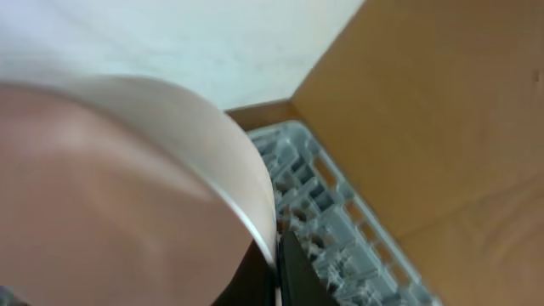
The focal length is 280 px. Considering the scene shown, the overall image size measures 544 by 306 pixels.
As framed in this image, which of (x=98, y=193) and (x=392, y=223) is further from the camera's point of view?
(x=392, y=223)

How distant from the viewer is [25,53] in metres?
0.259

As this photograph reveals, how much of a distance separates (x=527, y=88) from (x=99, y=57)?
0.565 meters

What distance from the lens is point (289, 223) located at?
46.2 centimetres

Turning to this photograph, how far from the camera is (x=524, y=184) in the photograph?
42.0 cm

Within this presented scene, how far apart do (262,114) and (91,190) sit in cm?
51.5

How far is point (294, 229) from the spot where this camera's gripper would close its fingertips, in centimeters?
37.7

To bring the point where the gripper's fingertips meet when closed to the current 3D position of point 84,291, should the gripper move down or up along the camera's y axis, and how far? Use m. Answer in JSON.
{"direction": "down", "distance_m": 0.030}

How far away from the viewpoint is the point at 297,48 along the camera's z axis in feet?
1.758

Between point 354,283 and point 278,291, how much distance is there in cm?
45.0

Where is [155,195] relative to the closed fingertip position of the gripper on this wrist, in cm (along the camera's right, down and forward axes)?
(-5.8, -1.2, 4.6)

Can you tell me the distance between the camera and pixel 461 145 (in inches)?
18.29

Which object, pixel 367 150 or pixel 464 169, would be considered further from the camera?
pixel 367 150

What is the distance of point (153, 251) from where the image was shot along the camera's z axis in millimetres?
143

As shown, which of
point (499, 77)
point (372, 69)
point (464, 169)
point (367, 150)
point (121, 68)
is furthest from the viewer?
point (367, 150)

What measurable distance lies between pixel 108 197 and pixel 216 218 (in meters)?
0.055

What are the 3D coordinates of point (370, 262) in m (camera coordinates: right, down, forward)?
(0.167, 0.184, 0.457)

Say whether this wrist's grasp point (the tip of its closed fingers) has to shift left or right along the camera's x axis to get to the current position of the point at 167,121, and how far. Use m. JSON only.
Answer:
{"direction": "left", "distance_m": 0.028}

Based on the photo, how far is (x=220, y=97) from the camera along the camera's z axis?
519 millimetres

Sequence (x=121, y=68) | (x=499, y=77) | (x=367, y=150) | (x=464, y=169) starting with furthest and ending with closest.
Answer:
(x=367, y=150), (x=464, y=169), (x=499, y=77), (x=121, y=68)

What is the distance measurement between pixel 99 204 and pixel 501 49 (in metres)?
0.527

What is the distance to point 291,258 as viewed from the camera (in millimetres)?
71

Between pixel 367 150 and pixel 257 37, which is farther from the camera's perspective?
pixel 367 150

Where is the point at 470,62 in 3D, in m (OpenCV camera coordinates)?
(0.314, -0.140, 0.426)

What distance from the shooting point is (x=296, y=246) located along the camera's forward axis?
78 mm

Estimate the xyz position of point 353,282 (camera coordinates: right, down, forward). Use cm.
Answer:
(13.8, 21.7, 45.4)

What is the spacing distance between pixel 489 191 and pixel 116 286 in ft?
1.788
